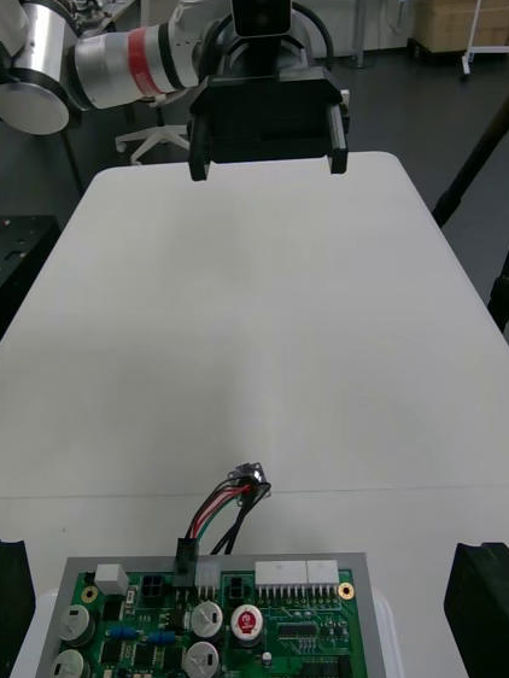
Can you tell how far the surface at (194, 175) is from the camera? No need to be exact.
About 0.3 m.
From where this photo was taken, how far away is the surface at (467, 98)? No need to be exact.
About 3.8 m.
What's the z-distance of the surface at (397, 6) from the camera? No need to be exact.
About 4.4 m.
If you measured straight from the surface at (228, 563) to the surface at (397, 6) with a ruler, what would you get? No need to be exact.
About 5.5 m.
From the camera, how far is the surface at (228, 563)? No need to be exact.
About 0.3 m.
